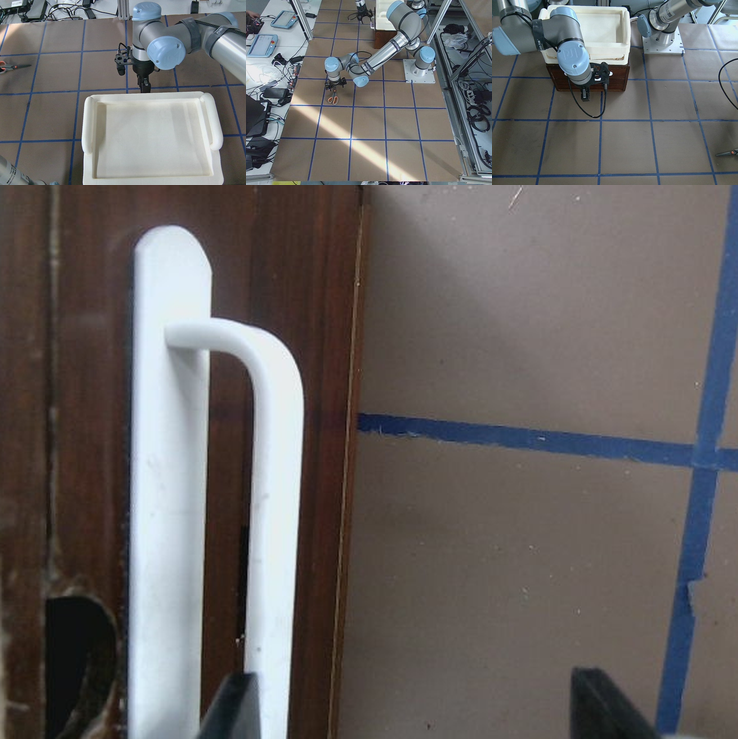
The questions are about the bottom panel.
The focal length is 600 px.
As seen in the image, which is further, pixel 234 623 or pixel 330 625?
pixel 330 625

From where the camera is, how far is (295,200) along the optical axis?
0.701 feet

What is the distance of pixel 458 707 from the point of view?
298 millimetres

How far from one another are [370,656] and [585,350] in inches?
7.24

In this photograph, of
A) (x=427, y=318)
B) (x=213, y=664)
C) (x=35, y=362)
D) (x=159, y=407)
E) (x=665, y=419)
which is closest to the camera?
(x=35, y=362)

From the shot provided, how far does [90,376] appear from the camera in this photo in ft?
0.411

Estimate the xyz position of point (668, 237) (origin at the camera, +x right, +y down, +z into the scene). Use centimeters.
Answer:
(12.7, -9.6, 25.6)

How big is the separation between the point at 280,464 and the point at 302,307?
107 millimetres

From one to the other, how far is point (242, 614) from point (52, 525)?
0.085m

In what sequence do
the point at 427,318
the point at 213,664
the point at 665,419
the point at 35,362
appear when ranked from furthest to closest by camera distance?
the point at 427,318 > the point at 665,419 > the point at 213,664 > the point at 35,362

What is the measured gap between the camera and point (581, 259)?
26.7cm

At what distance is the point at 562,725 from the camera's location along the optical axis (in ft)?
0.929

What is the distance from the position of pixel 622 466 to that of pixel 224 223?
0.195 m

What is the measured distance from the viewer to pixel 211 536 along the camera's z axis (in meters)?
0.174

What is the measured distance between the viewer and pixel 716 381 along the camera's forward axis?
0.254m

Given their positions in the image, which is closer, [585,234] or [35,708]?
[35,708]

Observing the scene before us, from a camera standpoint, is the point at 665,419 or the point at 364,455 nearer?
the point at 665,419

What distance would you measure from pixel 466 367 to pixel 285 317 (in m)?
0.105

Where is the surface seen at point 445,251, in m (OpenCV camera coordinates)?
(0.036, -0.099, 0.285)

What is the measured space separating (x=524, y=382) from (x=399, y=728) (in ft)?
0.611

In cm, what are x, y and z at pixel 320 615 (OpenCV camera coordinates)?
(-2.2, 7.3, 28.0)

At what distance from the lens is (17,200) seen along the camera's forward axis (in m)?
0.105

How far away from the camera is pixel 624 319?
26.4 centimetres
